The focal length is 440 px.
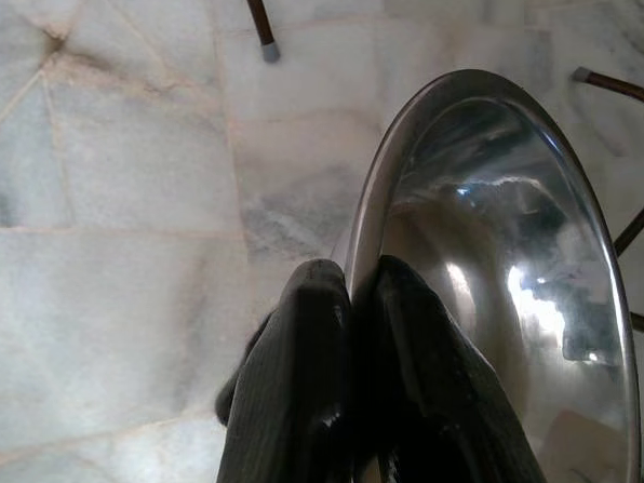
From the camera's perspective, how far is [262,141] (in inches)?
27.04

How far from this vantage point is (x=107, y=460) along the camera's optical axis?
590 mm

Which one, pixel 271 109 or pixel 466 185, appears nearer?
pixel 466 185

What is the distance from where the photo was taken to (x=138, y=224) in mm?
628

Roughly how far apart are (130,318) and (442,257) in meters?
0.552

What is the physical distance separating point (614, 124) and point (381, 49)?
1.627 feet

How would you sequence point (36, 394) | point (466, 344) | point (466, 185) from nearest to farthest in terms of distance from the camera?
point (466, 344) → point (466, 185) → point (36, 394)

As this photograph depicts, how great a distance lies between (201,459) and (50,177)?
1.486 feet

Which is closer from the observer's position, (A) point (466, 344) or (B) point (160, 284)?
(A) point (466, 344)

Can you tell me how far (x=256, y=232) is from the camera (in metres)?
0.670

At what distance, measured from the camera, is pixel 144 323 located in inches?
24.30

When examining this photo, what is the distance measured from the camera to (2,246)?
0.583 meters

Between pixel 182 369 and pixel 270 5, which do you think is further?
pixel 270 5

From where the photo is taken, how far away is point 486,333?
0.610 ft

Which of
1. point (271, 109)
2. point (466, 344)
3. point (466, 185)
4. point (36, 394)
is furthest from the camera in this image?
point (271, 109)

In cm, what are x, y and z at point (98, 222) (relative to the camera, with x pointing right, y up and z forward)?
(-31.7, 2.7, 61.5)

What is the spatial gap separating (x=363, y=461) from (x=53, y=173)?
67.2 cm

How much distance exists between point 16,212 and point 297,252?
1.297ft

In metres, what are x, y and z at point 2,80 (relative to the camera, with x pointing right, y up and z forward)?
(-0.445, 0.225, 0.602)

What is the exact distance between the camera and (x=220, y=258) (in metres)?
0.653

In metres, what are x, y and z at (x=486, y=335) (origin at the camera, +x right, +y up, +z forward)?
(0.070, -0.040, 0.186)

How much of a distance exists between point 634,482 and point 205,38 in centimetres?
72.2

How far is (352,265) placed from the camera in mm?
85
